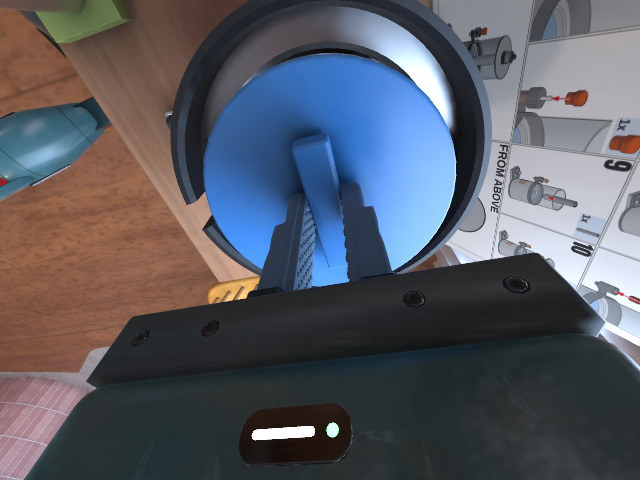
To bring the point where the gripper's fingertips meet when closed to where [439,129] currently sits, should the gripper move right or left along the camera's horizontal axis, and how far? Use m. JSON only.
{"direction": "right", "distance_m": 0.054}

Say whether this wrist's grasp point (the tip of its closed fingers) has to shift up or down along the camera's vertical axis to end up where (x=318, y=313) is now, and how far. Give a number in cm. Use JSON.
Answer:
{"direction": "down", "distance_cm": 3.9}

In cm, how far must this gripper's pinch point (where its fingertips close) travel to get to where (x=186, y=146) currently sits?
9.4

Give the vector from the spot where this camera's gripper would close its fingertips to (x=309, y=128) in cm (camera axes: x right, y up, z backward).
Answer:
(-0.9, 3.4, 2.2)

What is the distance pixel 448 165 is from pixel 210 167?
127mm

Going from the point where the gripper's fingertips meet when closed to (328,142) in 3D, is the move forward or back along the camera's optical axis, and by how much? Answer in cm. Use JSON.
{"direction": "back", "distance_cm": 3.0}

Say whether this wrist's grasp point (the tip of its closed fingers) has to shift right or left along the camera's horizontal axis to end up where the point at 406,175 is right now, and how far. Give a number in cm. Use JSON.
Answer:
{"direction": "right", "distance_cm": 4.3}

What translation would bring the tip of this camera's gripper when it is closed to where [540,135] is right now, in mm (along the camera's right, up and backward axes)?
(190, 71, -80)

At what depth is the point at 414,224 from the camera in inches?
6.35

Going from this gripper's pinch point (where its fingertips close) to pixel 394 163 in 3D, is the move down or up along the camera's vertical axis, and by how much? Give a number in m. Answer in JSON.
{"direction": "up", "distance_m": 0.019}

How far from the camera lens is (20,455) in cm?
200.5

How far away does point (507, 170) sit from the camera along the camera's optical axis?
27.1 cm

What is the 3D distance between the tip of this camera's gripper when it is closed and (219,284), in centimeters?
86.2

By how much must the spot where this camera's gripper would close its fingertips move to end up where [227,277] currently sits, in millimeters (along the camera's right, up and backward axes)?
(-181, -93, -349)

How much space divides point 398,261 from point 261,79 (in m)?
0.134

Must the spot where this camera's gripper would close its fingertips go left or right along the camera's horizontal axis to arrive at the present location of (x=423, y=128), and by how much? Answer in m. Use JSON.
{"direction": "right", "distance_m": 0.046}

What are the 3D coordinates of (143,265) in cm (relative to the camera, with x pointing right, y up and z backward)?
(-99.9, -14.4, -148.2)

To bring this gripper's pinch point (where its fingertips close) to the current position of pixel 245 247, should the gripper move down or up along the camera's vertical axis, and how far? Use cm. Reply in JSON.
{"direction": "down", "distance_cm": 2.6}

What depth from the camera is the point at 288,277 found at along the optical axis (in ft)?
0.309

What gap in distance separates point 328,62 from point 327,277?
13.0 cm
